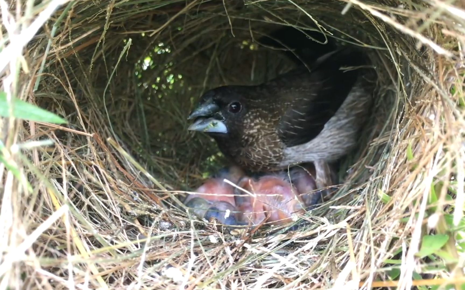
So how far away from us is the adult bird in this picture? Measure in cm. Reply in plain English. It's about 28cm away.
